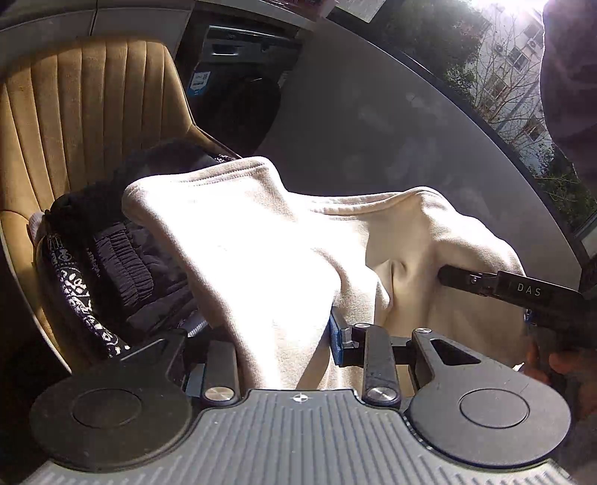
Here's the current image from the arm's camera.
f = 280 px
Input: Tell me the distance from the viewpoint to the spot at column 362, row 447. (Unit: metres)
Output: The depth is 0.043 metres.
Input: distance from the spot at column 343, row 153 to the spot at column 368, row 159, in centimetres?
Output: Close to 12.1 centimetres.
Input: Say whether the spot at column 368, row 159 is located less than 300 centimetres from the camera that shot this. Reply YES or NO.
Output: YES
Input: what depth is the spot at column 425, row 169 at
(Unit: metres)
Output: Close to 1.118 metres.
